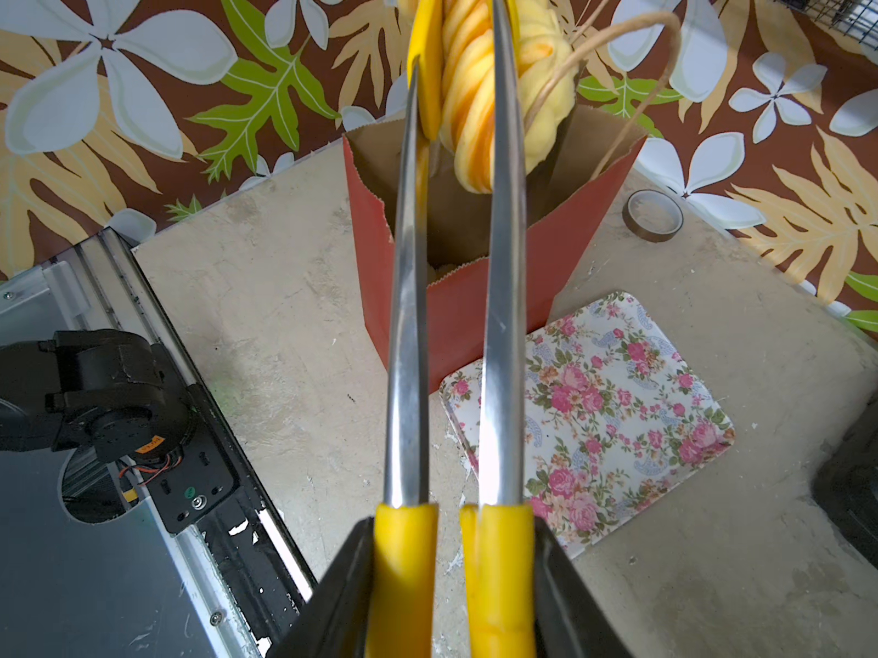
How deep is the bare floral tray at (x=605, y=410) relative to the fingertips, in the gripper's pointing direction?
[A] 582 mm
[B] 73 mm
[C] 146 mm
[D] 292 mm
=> D
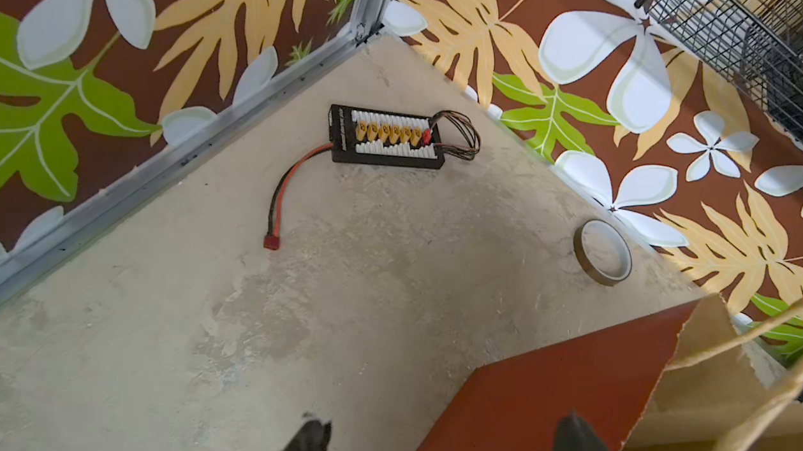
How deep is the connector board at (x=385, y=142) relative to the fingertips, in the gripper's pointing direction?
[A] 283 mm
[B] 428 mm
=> B
